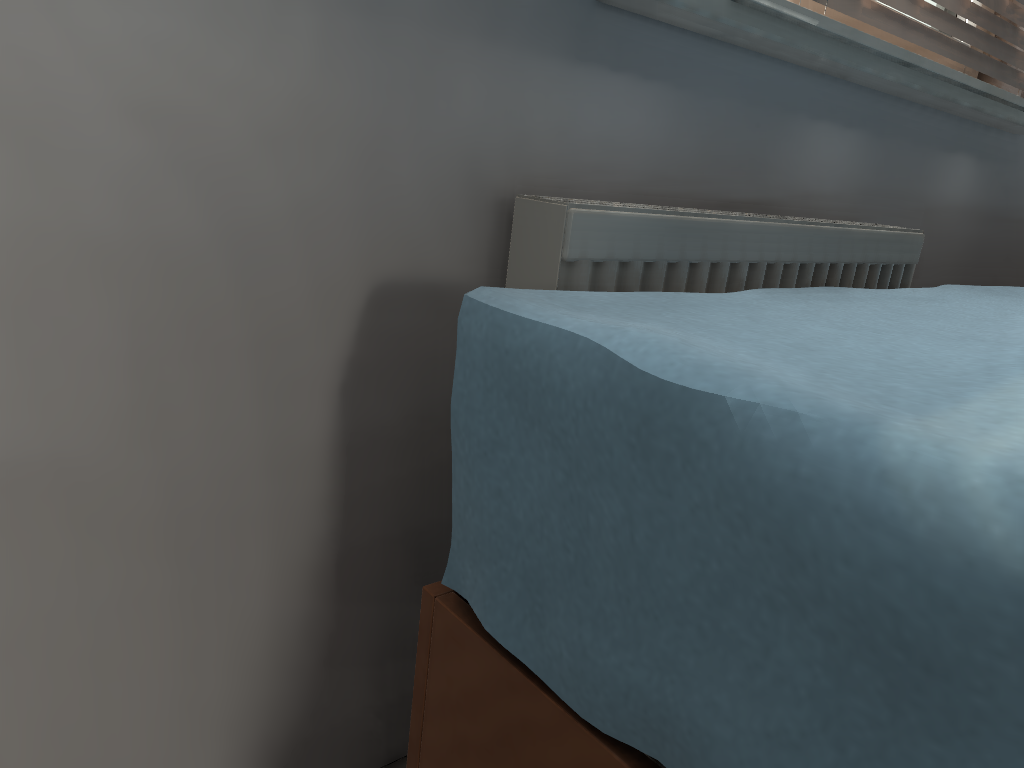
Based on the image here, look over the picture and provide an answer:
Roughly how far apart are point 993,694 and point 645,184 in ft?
2.037

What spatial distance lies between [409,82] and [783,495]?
0.440 m

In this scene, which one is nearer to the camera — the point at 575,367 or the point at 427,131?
the point at 575,367

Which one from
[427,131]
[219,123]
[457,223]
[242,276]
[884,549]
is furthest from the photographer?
[457,223]

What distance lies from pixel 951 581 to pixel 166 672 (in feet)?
1.890

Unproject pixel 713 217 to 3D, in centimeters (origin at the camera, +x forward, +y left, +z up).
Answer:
(73.7, -19.5, 16.1)

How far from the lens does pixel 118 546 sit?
0.560m

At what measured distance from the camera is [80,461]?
1.727 ft

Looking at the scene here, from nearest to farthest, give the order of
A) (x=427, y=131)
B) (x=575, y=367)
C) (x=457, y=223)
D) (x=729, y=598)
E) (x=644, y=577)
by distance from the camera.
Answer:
(x=729, y=598) → (x=644, y=577) → (x=575, y=367) → (x=427, y=131) → (x=457, y=223)

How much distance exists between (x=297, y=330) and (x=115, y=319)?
0.131 meters

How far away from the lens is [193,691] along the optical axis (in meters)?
0.635

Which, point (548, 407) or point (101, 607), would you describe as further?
point (101, 607)

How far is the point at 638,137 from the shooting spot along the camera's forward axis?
77.7 cm

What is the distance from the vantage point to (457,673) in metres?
0.571

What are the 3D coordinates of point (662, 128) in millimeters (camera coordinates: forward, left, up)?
(795, -157, 267)

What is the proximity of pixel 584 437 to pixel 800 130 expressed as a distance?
2.286ft

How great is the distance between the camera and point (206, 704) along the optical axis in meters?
0.647

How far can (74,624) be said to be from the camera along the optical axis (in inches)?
21.90

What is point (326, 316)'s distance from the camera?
613 millimetres

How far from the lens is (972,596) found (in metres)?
0.274

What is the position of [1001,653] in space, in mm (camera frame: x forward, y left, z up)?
(269, -173, -95)

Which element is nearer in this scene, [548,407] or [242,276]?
[548,407]

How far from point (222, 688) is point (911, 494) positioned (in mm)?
581
